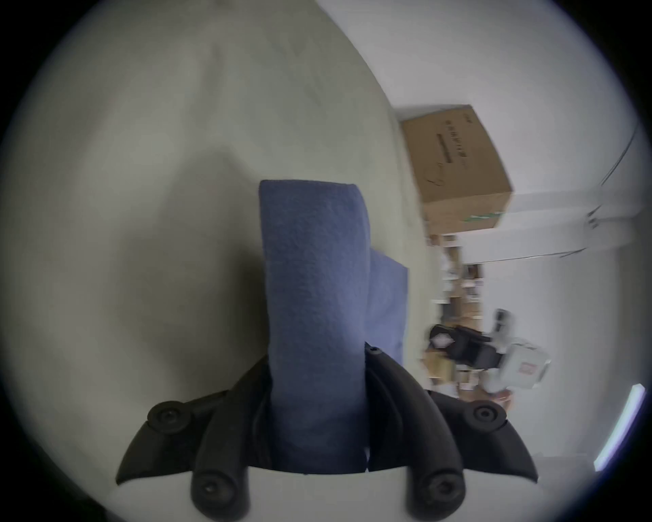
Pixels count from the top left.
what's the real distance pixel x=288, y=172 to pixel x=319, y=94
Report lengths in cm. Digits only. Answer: 15.2
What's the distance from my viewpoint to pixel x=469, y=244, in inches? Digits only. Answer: 96.8
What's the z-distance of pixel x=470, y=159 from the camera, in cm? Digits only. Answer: 69.5
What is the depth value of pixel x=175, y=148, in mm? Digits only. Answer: 66
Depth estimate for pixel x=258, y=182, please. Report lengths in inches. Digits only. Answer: 4.4
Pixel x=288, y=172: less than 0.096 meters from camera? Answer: no
